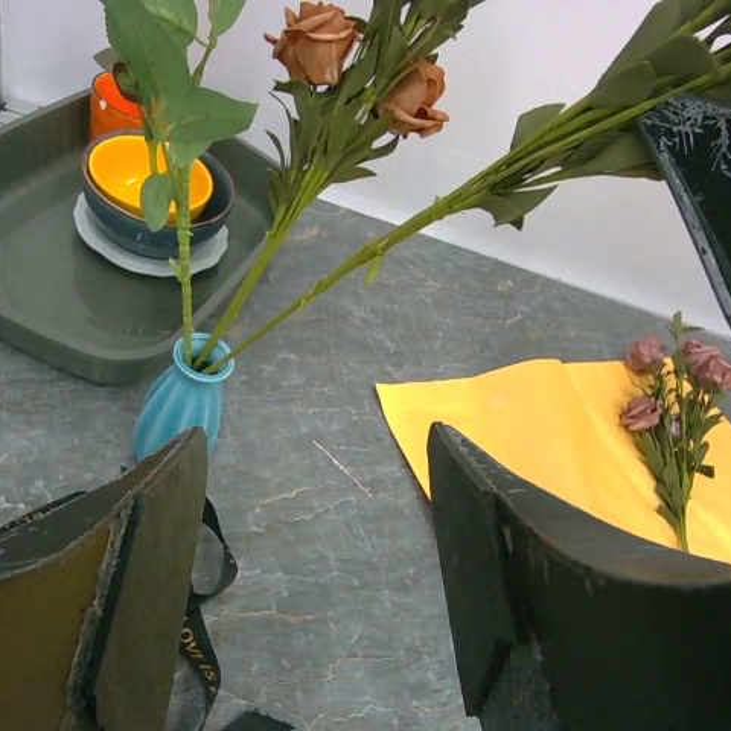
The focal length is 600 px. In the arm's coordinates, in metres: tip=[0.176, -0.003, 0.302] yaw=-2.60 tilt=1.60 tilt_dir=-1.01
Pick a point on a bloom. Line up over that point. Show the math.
Bloom: at (317, 41)
Where the gripper would land: (143, 702)
Offset right in the picture ≈ -0.005 m (as if seen from straight overhead; perspective puts the point's pixel right of the landing spot)
Offset up in the picture ≈ 0.244 m
Picture right, in the arm's axes = (cos(yaw), sin(yaw)) = (cos(-2.60), sin(-2.60)) = (-0.857, -0.516)
Picture up, in the arm's axes = (-sin(yaw), cos(yaw)) = (0.516, -0.857)
Move = offset right × picture right + offset up × picture up = -0.005 × (-0.857, -0.516) + 0.244 × (0.516, -0.857) = (0.130, -0.207) m
Goal = tip + move = (0.176, -0.003) + (0.130, -0.207) = (0.306, -0.210) m
Length of the move = √(0.130² + (-0.207)²) = 0.244 m
Lined up before moving (within 0.02 m)? 0.244 ≥ 0.02, so no
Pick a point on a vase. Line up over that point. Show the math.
Vase: at (185, 399)
Where the gripper would land: (143, 702)
Offset right in the picture ≈ -0.019 m (as if seen from straight overhead; perspective puts the point's pixel right of the landing spot)
Offset up in the picture ≈ 0.153 m
Picture right, in the arm's axes = (cos(yaw), sin(yaw)) = (cos(-2.60), sin(-2.60)) = (-0.857, -0.516)
Picture up, in the arm's axes = (-sin(yaw), cos(yaw)) = (0.516, -0.857)
Move = offset right × picture right + offset up × picture up = -0.019 × (-0.857, -0.516) + 0.153 × (0.516, -0.857) = (0.095, -0.121) m
Goal = tip + move = (0.176, -0.003) + (0.095, -0.121) = (0.271, -0.124) m
Length of the move = √(0.095² + (-0.121)²) = 0.154 m
Lined up before moving (within 0.02 m)? 0.154 ≥ 0.02, so no
